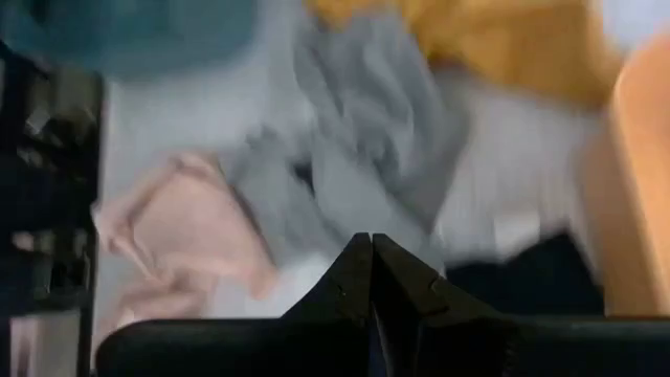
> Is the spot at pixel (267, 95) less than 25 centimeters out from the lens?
No
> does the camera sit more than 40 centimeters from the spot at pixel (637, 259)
No
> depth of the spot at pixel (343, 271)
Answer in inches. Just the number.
3.0
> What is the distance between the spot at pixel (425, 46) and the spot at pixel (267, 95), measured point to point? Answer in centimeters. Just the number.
19.1
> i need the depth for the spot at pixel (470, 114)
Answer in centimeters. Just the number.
32.4
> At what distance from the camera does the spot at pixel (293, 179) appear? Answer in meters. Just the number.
0.320
